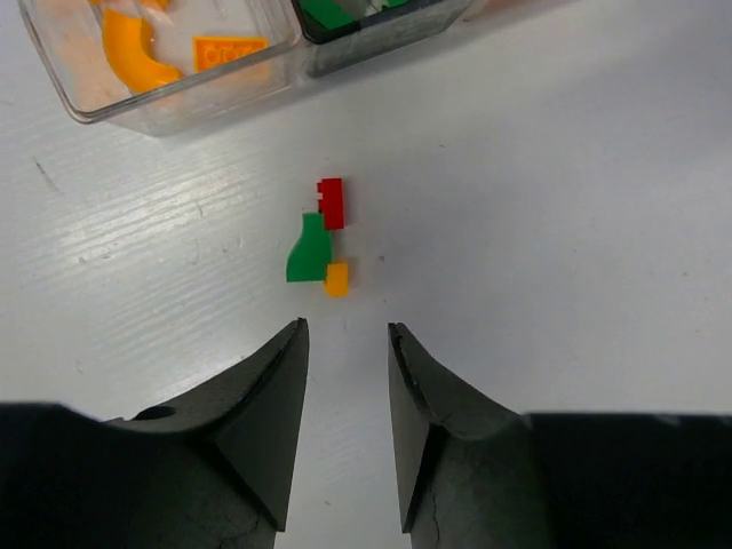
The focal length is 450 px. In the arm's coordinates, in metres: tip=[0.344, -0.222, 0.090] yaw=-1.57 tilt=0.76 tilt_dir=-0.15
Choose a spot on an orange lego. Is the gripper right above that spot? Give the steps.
Orange lego: at (212, 50)
Spot straight below the gripper: (332, 295)
Error right in the picture ~ -0.053 m
Error up in the picture ~ 0.108 m
Picture right, in the arm's axes = (cos(yaw), sin(yaw)) = (cos(-1.57), sin(-1.57)) = (0.001, -1.000)
Picture up, in the arm's axes = (-sin(yaw), cos(yaw)) = (1.000, 0.001)
Move = error right * picture right + error up * picture up = -0.053 * (0.001, -1.000) + 0.108 * (1.000, 0.001) = (0.108, 0.053) m
Goal = tip + move = (0.344, -0.222) + (0.108, 0.053) = (0.452, -0.169) m
Distance to move = sqrt(0.108**2 + 0.053**2) = 0.120 m
Lined up (within 0.02 m)? 0.120 >= 0.02, so no
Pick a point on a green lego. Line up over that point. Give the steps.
Green lego: at (309, 260)
Spot straight below the gripper: (332, 295)
Error right in the picture ~ -0.011 m
Error up in the picture ~ 0.017 m
Picture right, in the arm's axes = (cos(yaw), sin(yaw)) = (cos(-1.57), sin(-1.57)) = (0.001, -1.000)
Picture up, in the arm's axes = (-sin(yaw), cos(yaw)) = (1.000, 0.001)
Move = error right * picture right + error up * picture up = -0.011 * (0.001, -1.000) + 0.017 * (1.000, 0.001) = (0.017, 0.011) m
Goal = tip + move = (0.344, -0.222) + (0.017, 0.011) = (0.361, -0.211) m
Distance to move = sqrt(0.017**2 + 0.011**2) = 0.02025 m
Lined up before moving (within 0.02 m)? 0.02025 >= 0.02, so no
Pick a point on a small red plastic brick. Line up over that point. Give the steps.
Small red plastic brick: at (328, 188)
Spot straight below the gripper: (332, 295)
Error right in the picture ~ -0.002 m
Error up in the picture ~ 0.050 m
Picture right, in the arm's axes = (cos(yaw), sin(yaw)) = (cos(-1.57), sin(-1.57)) = (0.001, -1.000)
Picture up, in the arm's axes = (-sin(yaw), cos(yaw)) = (1.000, 0.001)
Move = error right * picture right + error up * picture up = -0.002 * (0.001, -1.000) + 0.050 * (1.000, 0.001) = (0.050, 0.002) m
Goal = tip + move = (0.344, -0.222) + (0.050, 0.002) = (0.394, -0.220) m
Distance to move = sqrt(0.050**2 + 0.002**2) = 0.050 m
Lined up before moving (within 0.02 m)? 0.050 >= 0.02, so no
